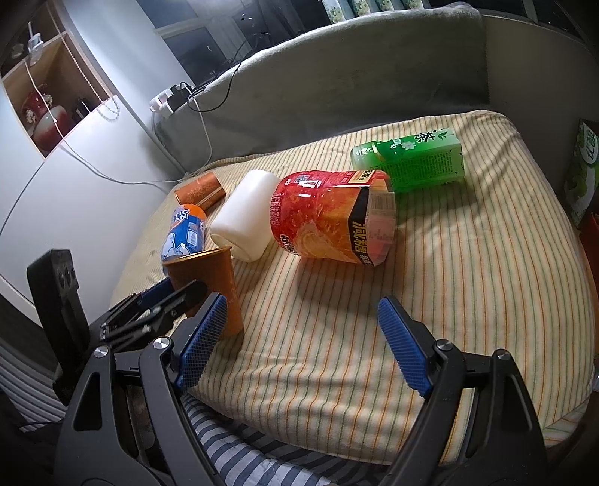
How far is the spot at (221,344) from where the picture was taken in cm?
about 22.3 cm
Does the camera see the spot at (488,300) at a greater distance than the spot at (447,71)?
no
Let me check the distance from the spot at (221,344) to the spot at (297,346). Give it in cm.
about 9.3 cm
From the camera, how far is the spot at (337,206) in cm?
about 16.8 cm
